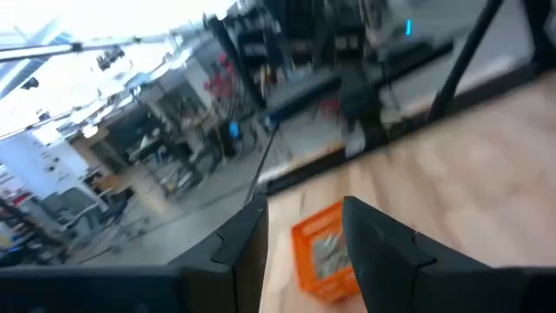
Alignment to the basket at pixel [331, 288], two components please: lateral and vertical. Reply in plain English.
That's 6cm right and 23cm down.
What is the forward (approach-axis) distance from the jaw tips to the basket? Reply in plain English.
That'd be 20cm.
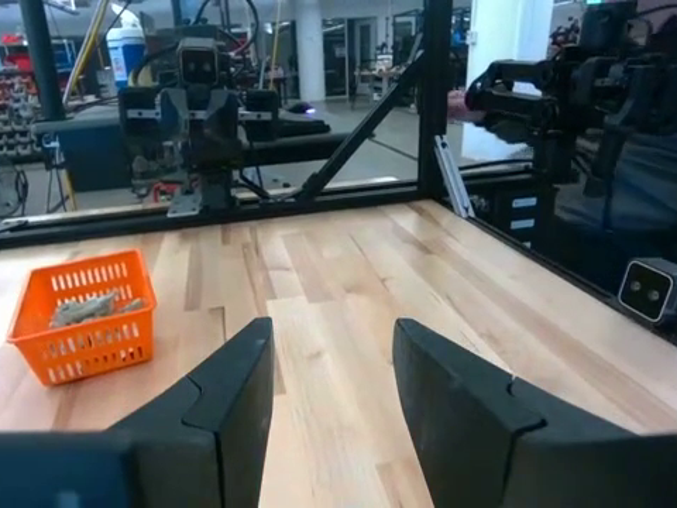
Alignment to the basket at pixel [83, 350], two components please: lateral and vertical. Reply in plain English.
That's 18cm left and 14cm down.
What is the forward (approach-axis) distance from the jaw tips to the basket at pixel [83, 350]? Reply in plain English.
That'd be 23cm.
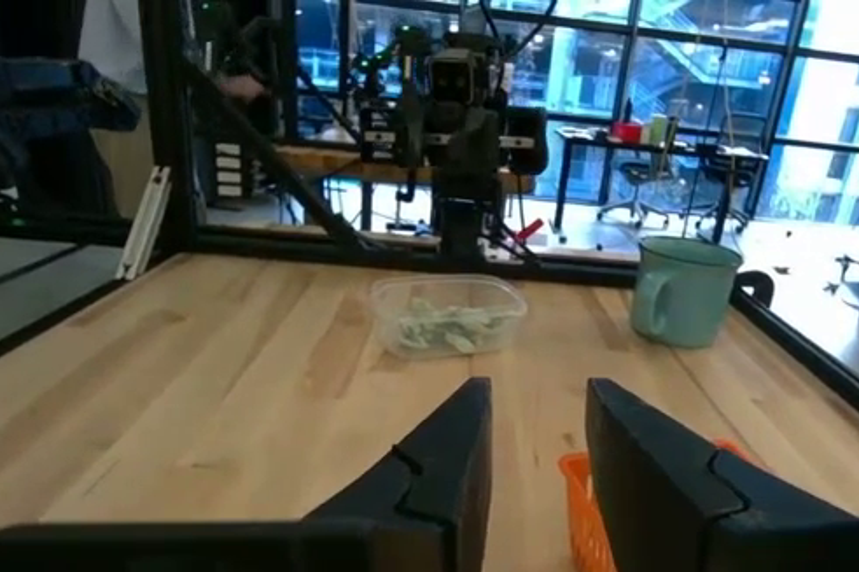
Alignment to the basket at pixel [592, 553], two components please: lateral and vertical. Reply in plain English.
That's 4cm right and 15cm down.
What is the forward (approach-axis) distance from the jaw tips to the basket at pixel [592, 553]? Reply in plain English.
That'd be 12cm.
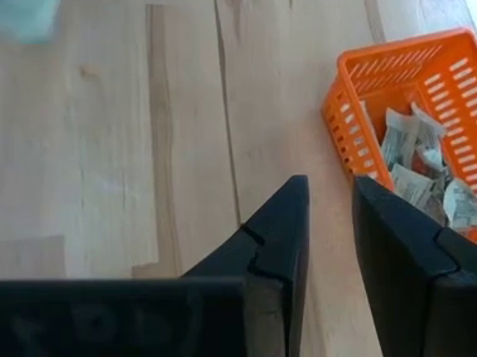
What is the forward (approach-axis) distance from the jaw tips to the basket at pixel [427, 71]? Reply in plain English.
That'd be 20cm.
